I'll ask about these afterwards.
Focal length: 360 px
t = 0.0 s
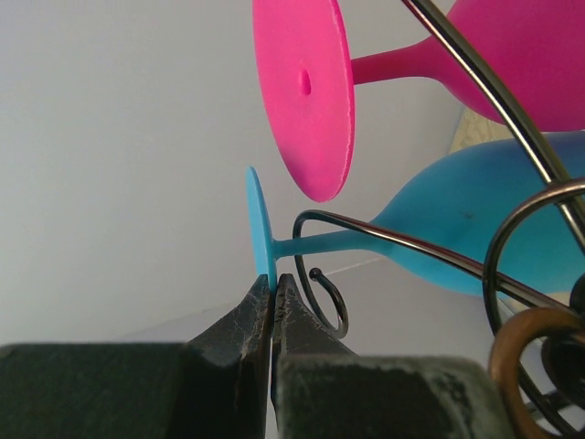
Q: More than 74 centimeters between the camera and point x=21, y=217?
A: no
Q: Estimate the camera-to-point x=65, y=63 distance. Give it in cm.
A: 29
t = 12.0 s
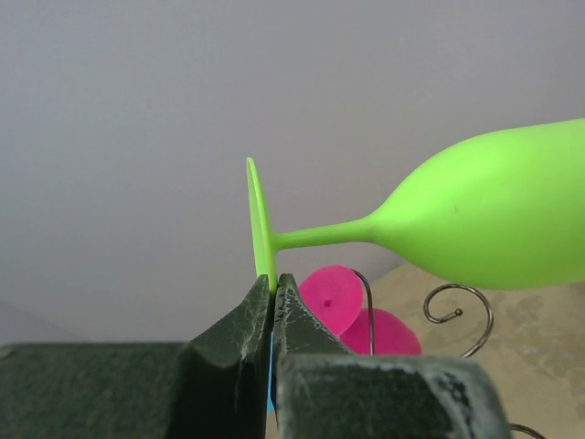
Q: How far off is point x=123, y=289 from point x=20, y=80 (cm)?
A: 33
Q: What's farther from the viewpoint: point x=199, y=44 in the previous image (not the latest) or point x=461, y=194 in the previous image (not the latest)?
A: point x=199, y=44 in the previous image (not the latest)
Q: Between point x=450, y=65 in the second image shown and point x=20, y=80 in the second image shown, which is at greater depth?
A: point x=450, y=65 in the second image shown
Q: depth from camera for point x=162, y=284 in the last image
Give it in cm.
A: 59
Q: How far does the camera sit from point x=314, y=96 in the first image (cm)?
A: 11
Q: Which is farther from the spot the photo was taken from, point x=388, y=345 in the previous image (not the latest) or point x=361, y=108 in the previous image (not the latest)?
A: point x=388, y=345 in the previous image (not the latest)
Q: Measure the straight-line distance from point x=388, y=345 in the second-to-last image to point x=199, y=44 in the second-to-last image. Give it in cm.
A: 44
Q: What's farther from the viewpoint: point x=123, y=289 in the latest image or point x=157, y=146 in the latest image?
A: point x=123, y=289 in the latest image
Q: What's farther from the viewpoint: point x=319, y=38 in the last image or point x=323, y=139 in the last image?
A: point x=323, y=139 in the last image
